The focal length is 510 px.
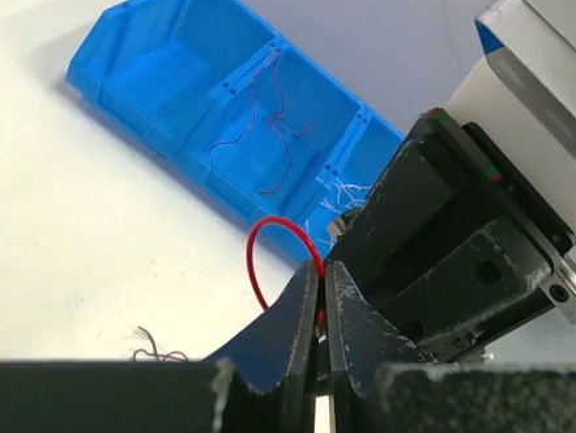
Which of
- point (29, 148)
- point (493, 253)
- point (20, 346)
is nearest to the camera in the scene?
point (493, 253)

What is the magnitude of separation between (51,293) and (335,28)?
0.56 m

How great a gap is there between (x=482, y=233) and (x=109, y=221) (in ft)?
1.57

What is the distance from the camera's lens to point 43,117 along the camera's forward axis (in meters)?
0.58

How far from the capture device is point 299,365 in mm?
76

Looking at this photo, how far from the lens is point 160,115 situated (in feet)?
2.20

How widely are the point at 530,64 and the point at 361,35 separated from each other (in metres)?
0.72

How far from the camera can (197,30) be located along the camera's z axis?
0.75 metres

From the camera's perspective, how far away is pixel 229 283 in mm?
585

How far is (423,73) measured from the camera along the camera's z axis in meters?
0.80

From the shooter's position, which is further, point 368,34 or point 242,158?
point 368,34

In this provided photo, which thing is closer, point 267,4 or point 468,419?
point 468,419

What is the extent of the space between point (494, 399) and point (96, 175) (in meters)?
0.59

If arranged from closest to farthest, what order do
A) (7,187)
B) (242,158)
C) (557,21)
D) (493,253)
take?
(557,21)
(493,253)
(7,187)
(242,158)

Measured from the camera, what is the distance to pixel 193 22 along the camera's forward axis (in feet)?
2.44

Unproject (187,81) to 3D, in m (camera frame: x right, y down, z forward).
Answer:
(-0.141, -0.190, 0.732)

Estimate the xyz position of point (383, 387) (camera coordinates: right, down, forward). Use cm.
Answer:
(0.6, 1.1, 3.4)

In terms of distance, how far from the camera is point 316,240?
0.67m

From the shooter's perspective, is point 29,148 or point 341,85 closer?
point 29,148

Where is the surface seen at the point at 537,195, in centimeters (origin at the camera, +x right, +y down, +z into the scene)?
(7.8, -0.7, 15.5)

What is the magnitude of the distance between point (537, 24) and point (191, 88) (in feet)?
2.16

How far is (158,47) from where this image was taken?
73.7 centimetres

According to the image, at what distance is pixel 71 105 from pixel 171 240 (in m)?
0.20
